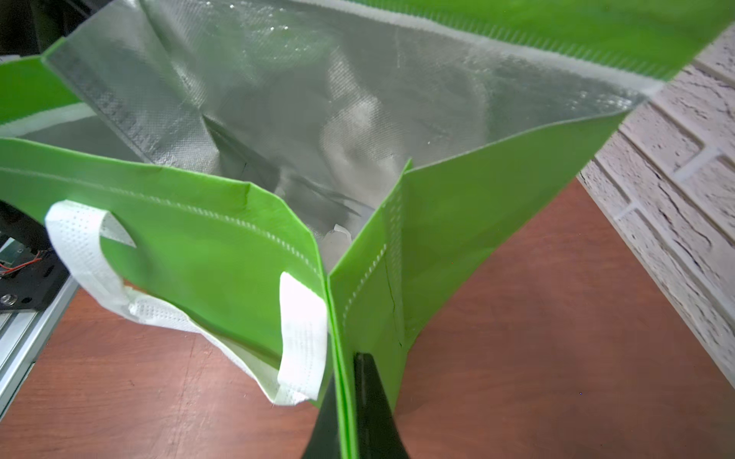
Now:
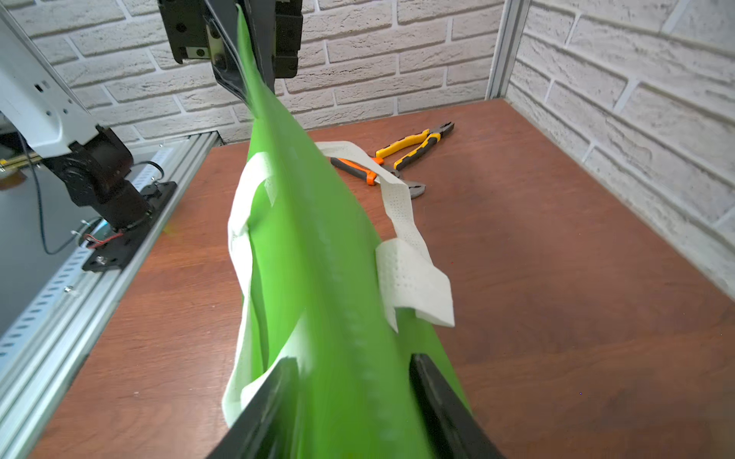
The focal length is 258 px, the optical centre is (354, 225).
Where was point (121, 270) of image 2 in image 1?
[37, 314]
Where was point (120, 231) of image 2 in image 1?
[37, 254]
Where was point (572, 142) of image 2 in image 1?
[606, 192]
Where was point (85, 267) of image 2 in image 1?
out of view
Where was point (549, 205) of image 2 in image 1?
[579, 284]
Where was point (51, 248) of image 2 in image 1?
out of view
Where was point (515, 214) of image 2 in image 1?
[540, 293]
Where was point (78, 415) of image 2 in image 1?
out of view
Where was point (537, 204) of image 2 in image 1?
[566, 281]
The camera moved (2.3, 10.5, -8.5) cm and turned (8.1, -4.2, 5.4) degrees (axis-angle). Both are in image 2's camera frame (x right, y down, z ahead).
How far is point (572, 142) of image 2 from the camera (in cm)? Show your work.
In image 1: (606, 192)
Lens distortion: small
With the camera's turn undone = (606, 192) rotated by (-8.1, 4.2, -5.4) degrees = (639, 202)
Disparity in x = 639 − 572 = 67 px
Pixels from centre = 639 − 354 = 285 px
Depth = (focal length × move right − pixels from centre × move ahead) / disparity = (258 × 2.3 − 285 × (-8.5)) / 67 = (593.4 − (-2422.5)) / 67 = 3015.9 / 67 = 45.0 cm
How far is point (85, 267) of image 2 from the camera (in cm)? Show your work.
In image 1: out of view, so can't triangulate
Depth by eye ≈ 39.2 cm
